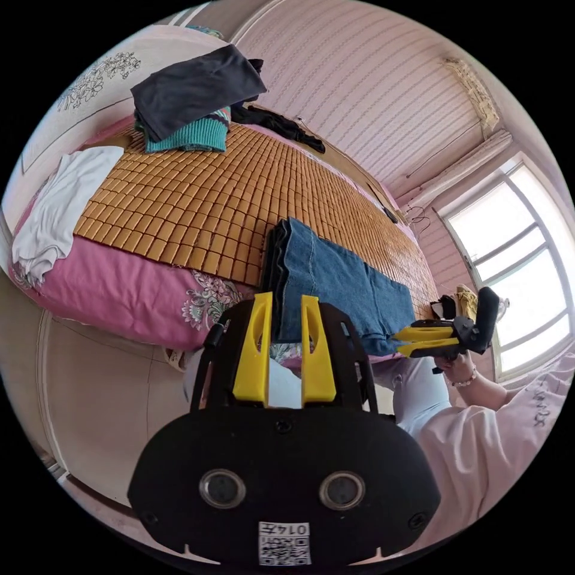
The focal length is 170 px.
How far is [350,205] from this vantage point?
0.796 meters

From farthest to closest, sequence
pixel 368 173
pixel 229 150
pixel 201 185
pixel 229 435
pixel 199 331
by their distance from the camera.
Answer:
pixel 368 173 > pixel 229 150 > pixel 201 185 > pixel 199 331 > pixel 229 435

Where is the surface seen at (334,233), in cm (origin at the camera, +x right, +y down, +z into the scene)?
(16.4, -21.6, 57.2)

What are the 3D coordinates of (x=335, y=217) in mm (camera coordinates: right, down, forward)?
(190, -311, 637)

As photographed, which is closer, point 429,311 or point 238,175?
point 238,175

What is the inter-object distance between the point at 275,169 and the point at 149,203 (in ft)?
1.613

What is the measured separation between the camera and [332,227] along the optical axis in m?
0.585

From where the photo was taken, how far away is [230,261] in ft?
1.036

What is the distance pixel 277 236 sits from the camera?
14.60 inches

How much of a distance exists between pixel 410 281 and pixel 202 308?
3.541 ft

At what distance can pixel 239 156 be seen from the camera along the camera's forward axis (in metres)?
0.488

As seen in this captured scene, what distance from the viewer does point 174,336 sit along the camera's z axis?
248 millimetres

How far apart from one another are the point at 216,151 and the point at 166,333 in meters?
0.591

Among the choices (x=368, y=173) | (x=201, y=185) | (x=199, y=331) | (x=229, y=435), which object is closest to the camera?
(x=229, y=435)

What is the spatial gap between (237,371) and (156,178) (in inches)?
19.95

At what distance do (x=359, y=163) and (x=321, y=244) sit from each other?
232.1 centimetres

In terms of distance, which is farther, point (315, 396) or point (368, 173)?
point (368, 173)

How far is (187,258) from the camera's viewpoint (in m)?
0.273

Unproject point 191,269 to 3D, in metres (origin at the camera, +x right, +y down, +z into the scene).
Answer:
(-0.176, -0.043, 0.273)

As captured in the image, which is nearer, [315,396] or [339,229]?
[315,396]

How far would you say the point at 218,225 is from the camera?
0.330 meters

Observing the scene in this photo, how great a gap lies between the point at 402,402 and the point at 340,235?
655 millimetres

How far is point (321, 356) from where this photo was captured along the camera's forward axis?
0.253 ft
